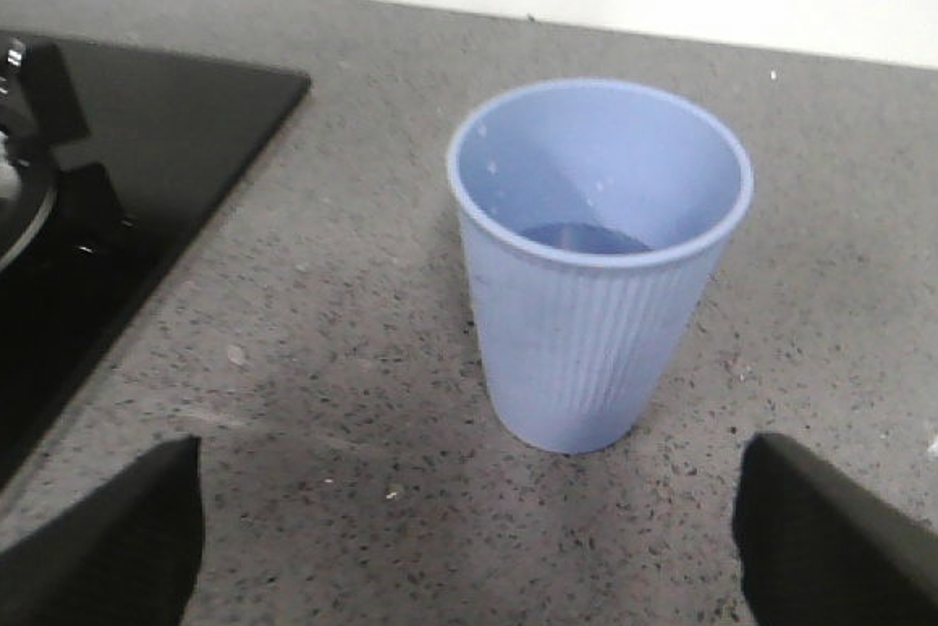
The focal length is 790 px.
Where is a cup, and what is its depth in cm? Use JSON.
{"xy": [595, 266], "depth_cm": 18.8}
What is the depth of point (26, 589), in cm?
7.5
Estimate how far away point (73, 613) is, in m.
0.080
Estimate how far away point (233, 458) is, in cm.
27.2
